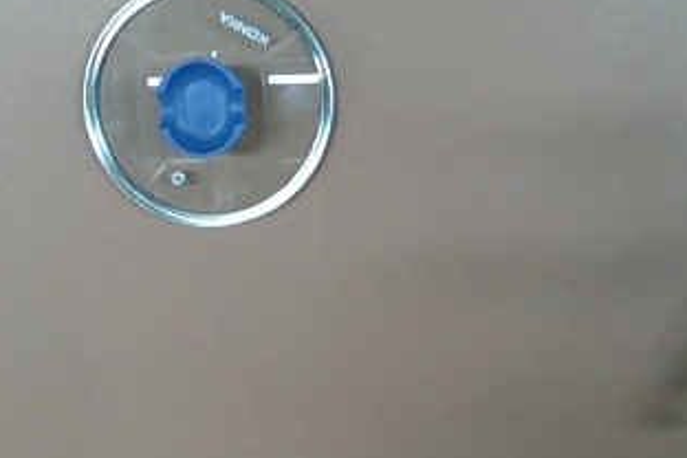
(1) Check this for me: is the blue knob wider than 10 centimetres?
Solution: no
(2) Tell me which way the blue knob should move sideways to be centred in the frame.
Solution: right
